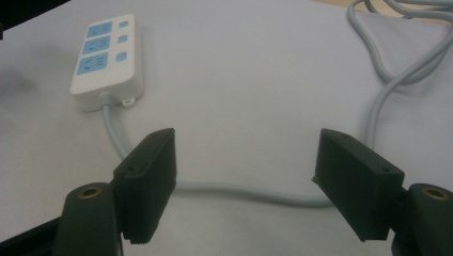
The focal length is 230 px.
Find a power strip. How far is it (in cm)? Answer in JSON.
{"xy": [109, 67], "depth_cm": 26.0}
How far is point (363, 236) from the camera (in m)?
0.072
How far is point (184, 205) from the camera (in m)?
0.181
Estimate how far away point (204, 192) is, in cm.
18.6
